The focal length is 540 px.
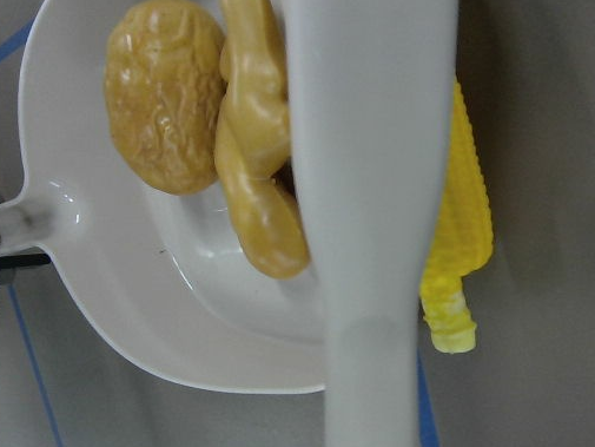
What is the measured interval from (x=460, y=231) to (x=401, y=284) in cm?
8.3

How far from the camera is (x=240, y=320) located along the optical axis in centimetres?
32.6

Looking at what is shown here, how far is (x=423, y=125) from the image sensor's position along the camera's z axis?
0.11 m

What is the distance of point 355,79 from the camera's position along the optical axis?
0.10m

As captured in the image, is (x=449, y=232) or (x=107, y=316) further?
(x=107, y=316)

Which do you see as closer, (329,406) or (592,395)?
(329,406)

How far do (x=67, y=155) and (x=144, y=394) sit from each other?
0.635 ft

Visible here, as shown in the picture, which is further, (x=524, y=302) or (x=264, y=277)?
(x=264, y=277)

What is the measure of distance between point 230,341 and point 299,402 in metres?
0.05

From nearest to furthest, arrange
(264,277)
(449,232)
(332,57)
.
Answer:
(332,57) → (449,232) → (264,277)

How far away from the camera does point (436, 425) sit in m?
0.26

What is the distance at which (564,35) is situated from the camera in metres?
0.19

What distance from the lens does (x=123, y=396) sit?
43.6cm

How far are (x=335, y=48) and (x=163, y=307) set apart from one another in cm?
25.7

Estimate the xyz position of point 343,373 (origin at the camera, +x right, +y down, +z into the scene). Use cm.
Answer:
(1.0, 3.2, 11.6)

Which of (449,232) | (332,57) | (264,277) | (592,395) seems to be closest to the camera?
(332,57)

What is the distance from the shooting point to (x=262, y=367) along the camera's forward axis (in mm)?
286

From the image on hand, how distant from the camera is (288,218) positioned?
246 mm

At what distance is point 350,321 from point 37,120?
0.862 feet

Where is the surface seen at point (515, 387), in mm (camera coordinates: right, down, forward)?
(95, 72, 232)

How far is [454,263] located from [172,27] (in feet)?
0.53

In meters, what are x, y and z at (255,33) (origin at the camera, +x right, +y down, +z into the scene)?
(-0.016, -0.074, 0.217)

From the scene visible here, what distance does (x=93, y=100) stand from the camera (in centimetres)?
32.3
